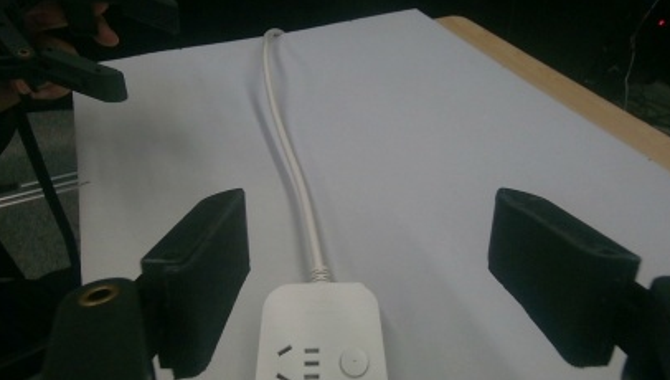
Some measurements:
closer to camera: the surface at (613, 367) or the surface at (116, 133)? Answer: surface at (613, 367)
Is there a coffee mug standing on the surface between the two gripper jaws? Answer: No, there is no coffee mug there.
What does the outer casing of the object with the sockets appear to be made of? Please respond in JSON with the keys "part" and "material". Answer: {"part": "outer casing", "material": "plastic"}
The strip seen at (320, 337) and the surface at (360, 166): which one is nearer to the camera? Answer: strip seen at (320, 337)
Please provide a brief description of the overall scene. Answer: A white power strip lies on a pale, flat surface, with its cable running away towards the far edge. Two dark gripper jaws frame the view from either side. The background is dark, and part of a hand is visible at the upper left beside some black equipment.
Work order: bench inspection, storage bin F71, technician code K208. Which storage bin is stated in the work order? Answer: Storage bin F71.
